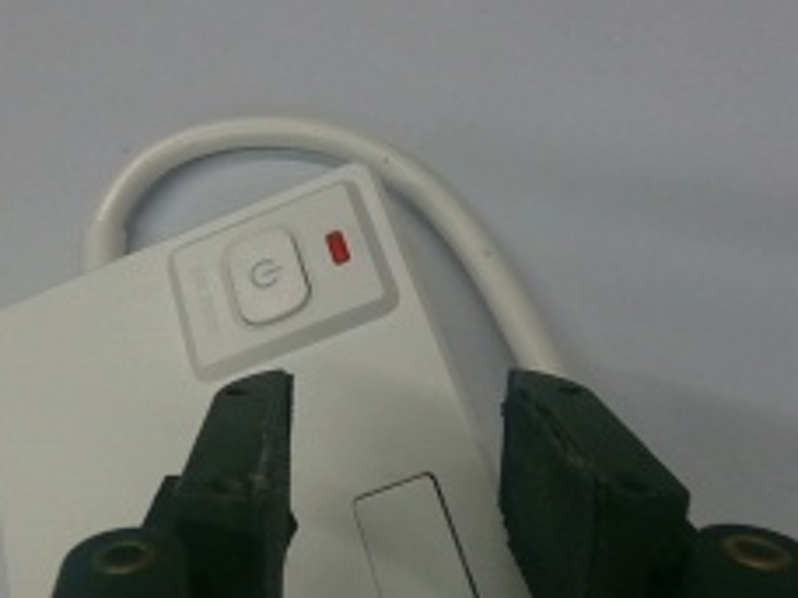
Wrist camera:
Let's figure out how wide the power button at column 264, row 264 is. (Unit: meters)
0.013 meters
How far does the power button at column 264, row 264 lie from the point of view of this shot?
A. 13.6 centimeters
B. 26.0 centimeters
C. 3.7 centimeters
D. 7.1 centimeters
A
